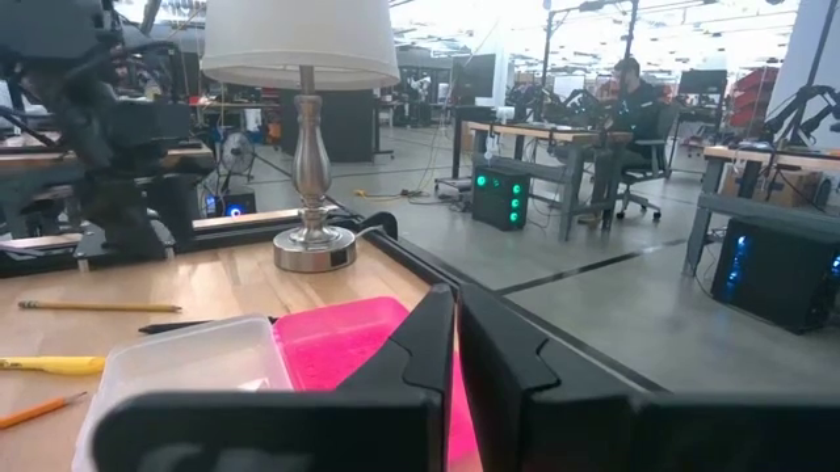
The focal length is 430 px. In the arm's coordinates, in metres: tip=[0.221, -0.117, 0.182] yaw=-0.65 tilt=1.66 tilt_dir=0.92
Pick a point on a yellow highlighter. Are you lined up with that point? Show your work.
Yellow highlighter: pixel (66, 366)
Going straight down, the gripper lands: below the picture
Error right in the picture ≈ -0.328 m
Error up in the picture ≈ 0.237 m
Picture right, in the arm's axes = (cos(yaw), sin(yaw)) = (cos(-0.65), sin(-0.65)) = (0.796, -0.605)
Picture up, in the arm's axes = (-sin(yaw), cos(yaw)) = (0.605, 0.796)
Move = error right · picture right + error up · picture up = -0.328 · (0.796, -0.605) + 0.237 · (0.605, 0.796) = (-0.118, 0.387) m
Goal = tip + move = (0.221, -0.117) + (-0.118, 0.387) = (0.103, 0.270) m
Length of the move = √((-0.118)² + 0.387²) = 0.405 m
Lined up (within 0.02 m)? 0.405 ≥ 0.02, so no
